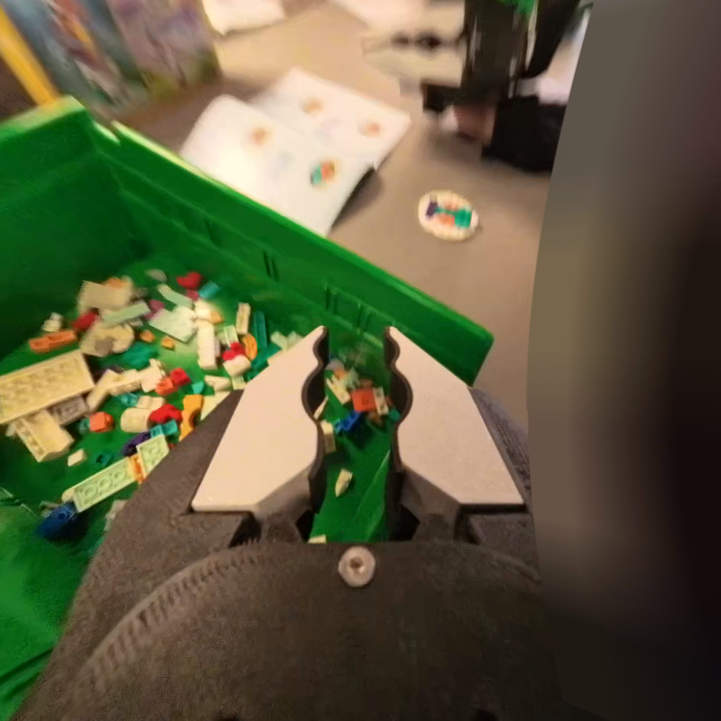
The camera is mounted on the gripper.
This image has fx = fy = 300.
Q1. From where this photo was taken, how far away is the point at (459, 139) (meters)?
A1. It's roughly 0.392 m from the lens.

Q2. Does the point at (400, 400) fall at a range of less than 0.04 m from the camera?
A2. No.

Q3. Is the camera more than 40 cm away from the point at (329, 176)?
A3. No.

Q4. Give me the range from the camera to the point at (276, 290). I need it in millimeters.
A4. Around 211 mm.

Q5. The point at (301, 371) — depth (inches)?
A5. About 4.0 in.

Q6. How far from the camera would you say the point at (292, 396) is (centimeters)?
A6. It's 9.1 cm away.

